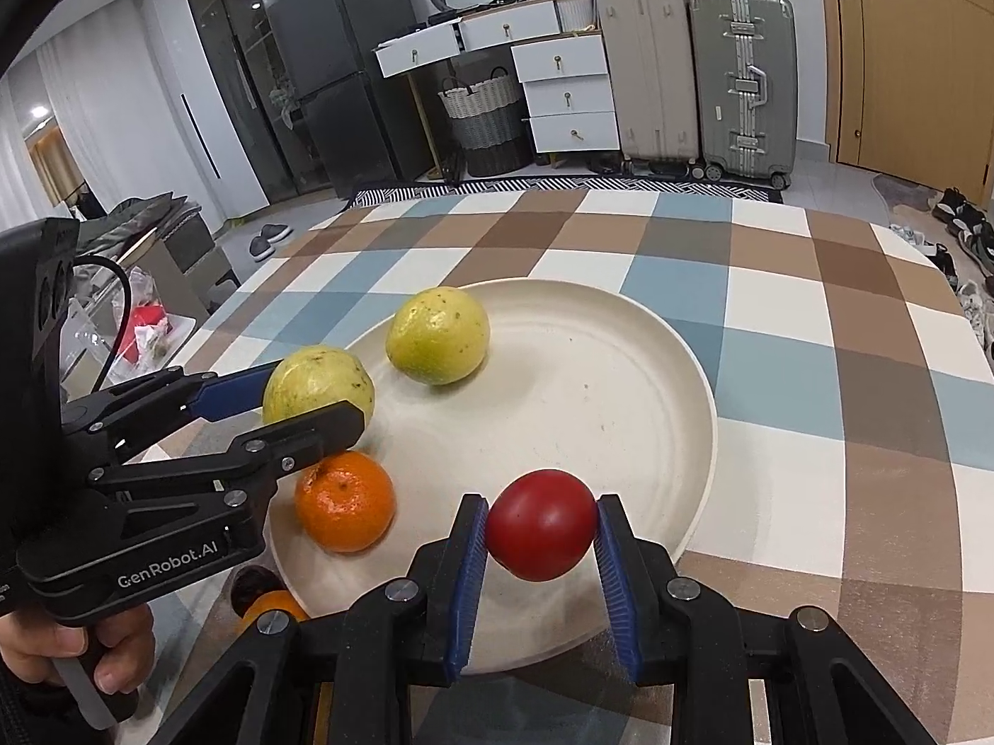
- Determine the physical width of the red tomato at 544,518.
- about 2.8 cm
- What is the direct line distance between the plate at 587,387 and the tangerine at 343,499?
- about 11.9 cm
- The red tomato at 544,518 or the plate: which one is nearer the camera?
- the red tomato
